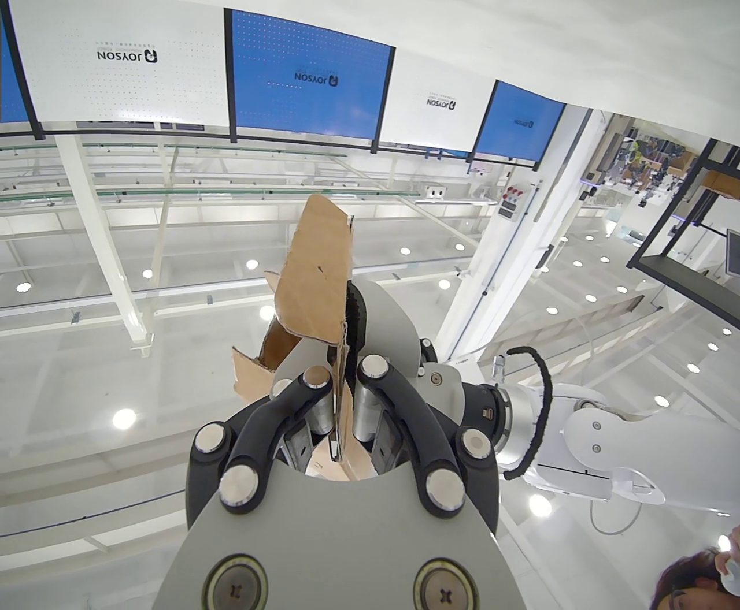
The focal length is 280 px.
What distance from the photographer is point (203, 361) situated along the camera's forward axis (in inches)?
139.31

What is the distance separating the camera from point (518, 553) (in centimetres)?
256.4

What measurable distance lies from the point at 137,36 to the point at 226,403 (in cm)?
341.7

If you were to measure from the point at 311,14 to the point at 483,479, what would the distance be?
38.6 cm

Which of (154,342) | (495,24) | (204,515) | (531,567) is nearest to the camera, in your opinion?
(204,515)

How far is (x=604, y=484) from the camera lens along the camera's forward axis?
0.708ft

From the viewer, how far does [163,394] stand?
3246 mm

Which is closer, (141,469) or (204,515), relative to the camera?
(204,515)

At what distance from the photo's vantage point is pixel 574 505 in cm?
284.1

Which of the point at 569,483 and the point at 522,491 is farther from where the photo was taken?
the point at 522,491

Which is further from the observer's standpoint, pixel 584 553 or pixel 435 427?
pixel 584 553

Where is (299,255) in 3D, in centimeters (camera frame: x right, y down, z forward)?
(-2.0, -1.3, 9.9)

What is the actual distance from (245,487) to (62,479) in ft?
14.285

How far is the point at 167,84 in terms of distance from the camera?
187.3 cm

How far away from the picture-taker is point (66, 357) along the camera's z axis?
3196 millimetres

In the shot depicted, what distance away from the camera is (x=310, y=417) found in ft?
0.281

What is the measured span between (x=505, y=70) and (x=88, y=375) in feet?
14.873

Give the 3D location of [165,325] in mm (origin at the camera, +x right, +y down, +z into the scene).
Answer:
(-2507, 459, 3687)

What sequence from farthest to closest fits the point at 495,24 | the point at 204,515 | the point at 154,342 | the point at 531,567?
the point at 154,342
the point at 531,567
the point at 495,24
the point at 204,515

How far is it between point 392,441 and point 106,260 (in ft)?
11.631

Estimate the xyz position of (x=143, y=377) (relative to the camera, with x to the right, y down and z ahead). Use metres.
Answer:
(-2.522, 1.038, 3.292)

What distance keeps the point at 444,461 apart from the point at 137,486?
13.641 feet

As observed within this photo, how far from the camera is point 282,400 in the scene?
0.271 feet
